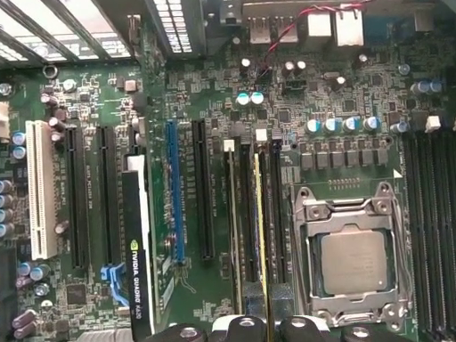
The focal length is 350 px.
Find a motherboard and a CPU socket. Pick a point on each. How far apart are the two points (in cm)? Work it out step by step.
Motherboard: pixel (194, 191), depth ≈ 23.5 cm
CPU socket: pixel (353, 276), depth ≈ 23.2 cm
Offset in the image plane ≈ 11.9 cm
Depth offset = 23.5 − 23.2 = 0.3 cm
Straight-line distance = √(offset in the image plane² + depth offset²) = √(11.9² + 0.3²) = 11.9 cm
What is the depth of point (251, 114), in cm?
23.8
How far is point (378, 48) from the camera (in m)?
0.247
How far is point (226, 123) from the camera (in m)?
0.238
